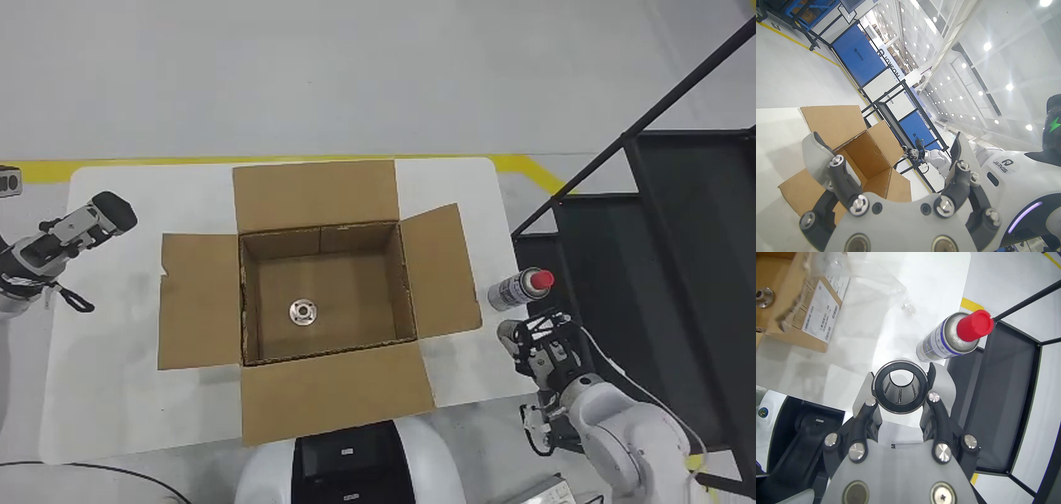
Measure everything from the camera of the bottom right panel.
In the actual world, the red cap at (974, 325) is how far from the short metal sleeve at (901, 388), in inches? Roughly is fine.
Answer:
As the crow flies, the red cap at (974, 325) to the short metal sleeve at (901, 388) is 4 in.
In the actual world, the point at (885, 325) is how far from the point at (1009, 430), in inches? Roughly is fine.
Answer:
As the crow flies, the point at (885, 325) to the point at (1009, 430) is 32 in.
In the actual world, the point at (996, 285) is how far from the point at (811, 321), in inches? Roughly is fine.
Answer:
As the crow flies, the point at (996, 285) to the point at (811, 321) is 67 in.
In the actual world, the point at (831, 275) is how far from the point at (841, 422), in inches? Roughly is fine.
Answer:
As the crow flies, the point at (831, 275) to the point at (841, 422) is 26 in.
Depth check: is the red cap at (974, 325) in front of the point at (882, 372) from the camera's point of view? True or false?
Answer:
false
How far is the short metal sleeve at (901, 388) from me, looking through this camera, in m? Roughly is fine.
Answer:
The z-distance from the camera to the short metal sleeve at (901, 388) is 0.14 m.
